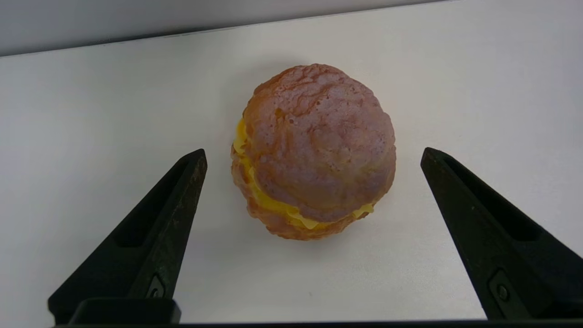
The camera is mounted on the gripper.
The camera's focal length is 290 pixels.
Exceeds 30 mm in width: the round cream puff? True or false?
True.

From where this photo was taken, how far away is the round cream puff?
About 105 mm from the camera.

